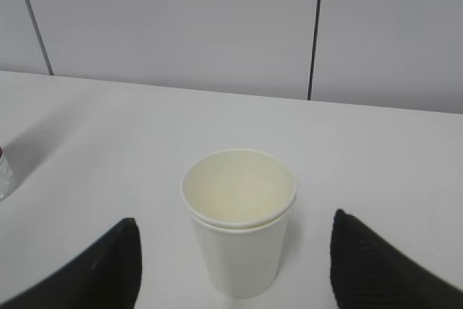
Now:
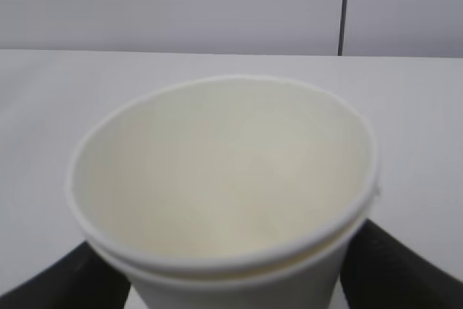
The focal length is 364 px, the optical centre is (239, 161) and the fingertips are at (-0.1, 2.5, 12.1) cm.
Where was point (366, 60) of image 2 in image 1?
[323, 104]
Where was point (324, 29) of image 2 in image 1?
[297, 80]
